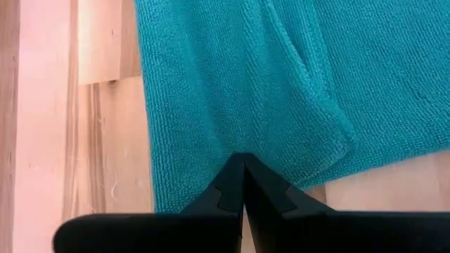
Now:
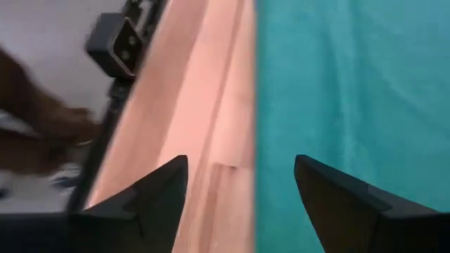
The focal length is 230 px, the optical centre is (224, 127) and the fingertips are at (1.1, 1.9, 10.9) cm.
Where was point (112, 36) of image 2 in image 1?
out of view
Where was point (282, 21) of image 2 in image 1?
out of view
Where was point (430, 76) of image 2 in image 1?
out of view
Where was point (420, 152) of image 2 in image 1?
out of view
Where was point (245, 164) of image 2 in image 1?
[128, 72]
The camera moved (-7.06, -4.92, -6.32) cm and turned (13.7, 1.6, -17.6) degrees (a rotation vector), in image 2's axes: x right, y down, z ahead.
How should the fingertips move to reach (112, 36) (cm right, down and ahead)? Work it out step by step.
In image 1: out of view, so can't triangulate
Depth by eye ≈ 19.8 cm
Right of the camera ≈ -9.8 cm
Down from the camera ≈ -7.9 cm
Offset = (right, down, depth) - fingertips = (-9.8, -7.9, 19.8) - (1.1, 1.9, 10.9) = (-10.9, -9.8, 8.9) cm
Between the fingers? no
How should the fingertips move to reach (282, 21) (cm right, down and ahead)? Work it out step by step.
In image 1: out of view, so can't triangulate
Depth by eye ≈ 25.9 cm
Right of the camera ≈ 6.6 cm
Down from the camera ≈ -12.1 cm
Offset = (right, down, depth) - fingertips = (6.6, -12.1, 25.9) - (1.1, 1.9, 10.9) = (5.5, -14.0, 15.0) cm
Between the fingers? no
